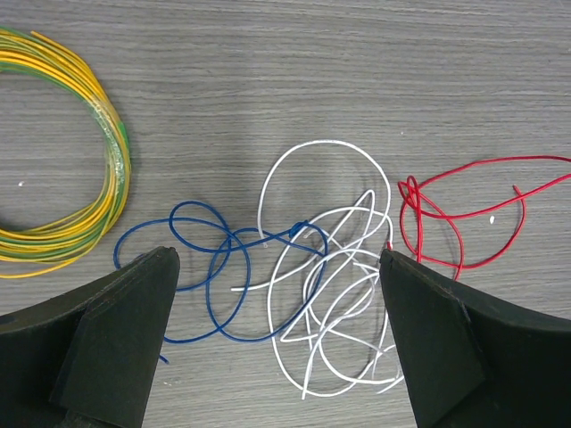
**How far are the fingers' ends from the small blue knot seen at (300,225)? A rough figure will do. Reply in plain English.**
Close to 7 centimetres.

